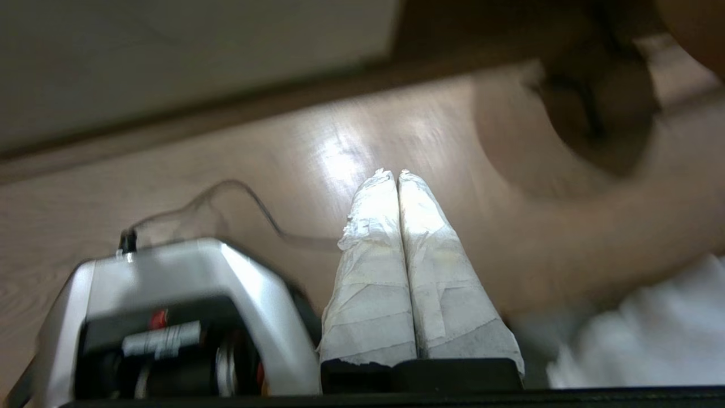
1. Depth estimate for the point at <628, 242>, please. I need it in inches. Use a full sentence.
The estimated depth of the point at <628, 242> from the camera is 38 inches.
2. What is the depth value of the point at <272, 176>? I need it in inches. Use a full sentence.
From where the picture was taken, the point at <272, 176> is about 37 inches away.
3. Please determine whether the point at <642, 73> is closer to the camera than the point at <222, 381>.
No
4. What's the z-distance of the point at <36, 263> from the camera? I need it in inches. Use a full sentence.
From where the picture was taken, the point at <36, 263> is about 35 inches away.
5. What's the depth to the point at <662, 86>? I need it in inches. Use a full sentence.
From the viewpoint of this photo, the point at <662, 86> is 39 inches away.
6. Estimate, in the real 3D scene, the distance from the point at <272, 176> to the point at <628, 242>. I need it in inches. Use a full sentence.
The straight-line distance between the point at <272, 176> and the point at <628, 242> is 37 inches.
7. please estimate depth for the point at <621, 69>
I need it in inches. Use a full sentence.
Measured from the camera, the point at <621, 69> is 39 inches away.
